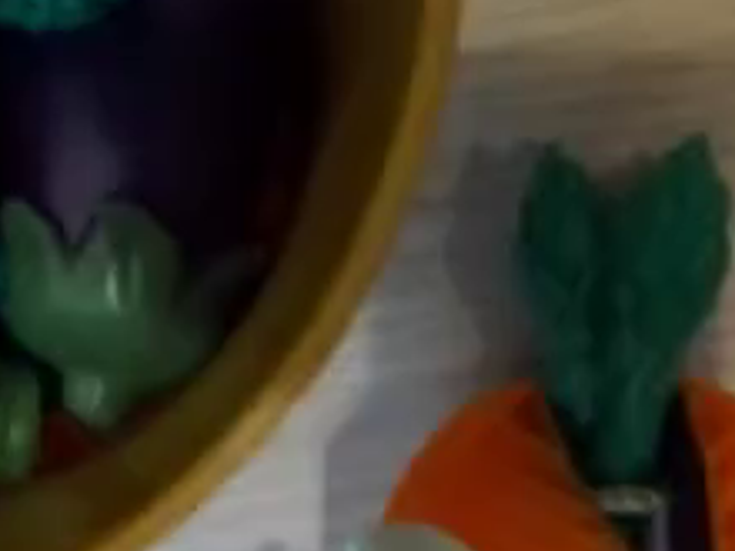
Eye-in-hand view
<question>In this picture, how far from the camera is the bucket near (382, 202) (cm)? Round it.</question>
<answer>10 centimeters</answer>
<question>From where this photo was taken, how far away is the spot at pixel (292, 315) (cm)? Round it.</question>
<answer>11 centimeters</answer>
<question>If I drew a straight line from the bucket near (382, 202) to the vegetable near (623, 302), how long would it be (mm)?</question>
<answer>99 millimeters</answer>
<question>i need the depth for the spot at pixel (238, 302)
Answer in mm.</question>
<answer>144 millimeters</answer>
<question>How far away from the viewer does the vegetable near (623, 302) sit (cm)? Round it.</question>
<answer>19 centimeters</answer>
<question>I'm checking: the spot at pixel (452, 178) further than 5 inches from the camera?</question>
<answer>yes</answer>
